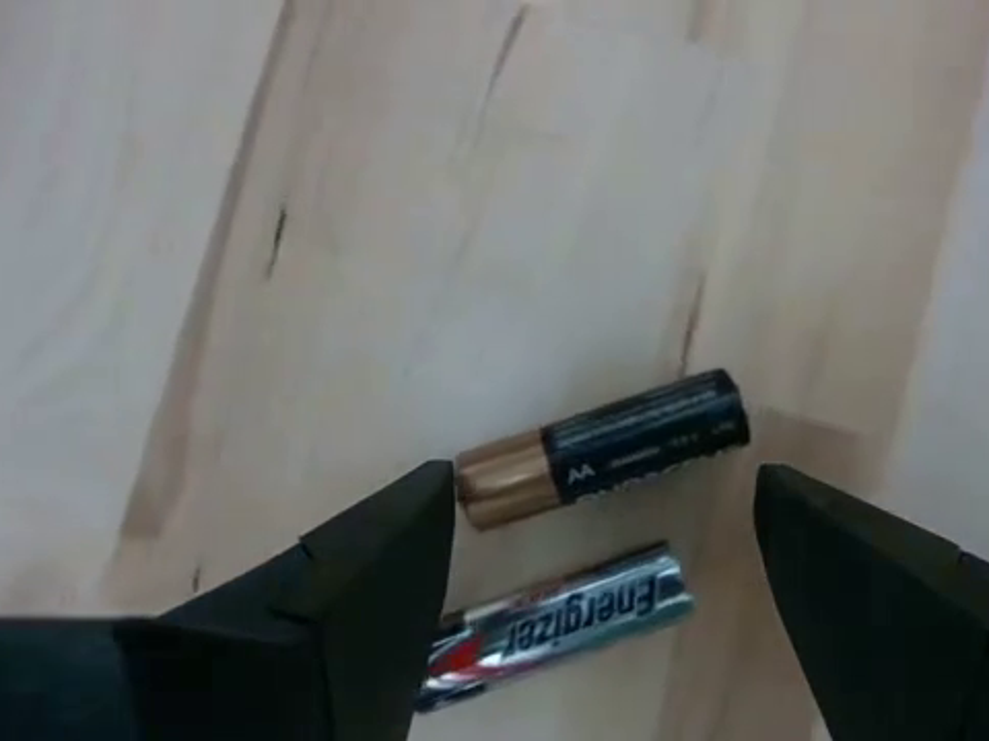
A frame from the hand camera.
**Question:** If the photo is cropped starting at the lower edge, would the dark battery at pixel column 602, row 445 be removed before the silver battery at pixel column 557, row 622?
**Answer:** no

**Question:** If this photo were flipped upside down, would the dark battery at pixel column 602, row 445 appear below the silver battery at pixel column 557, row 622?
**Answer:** yes

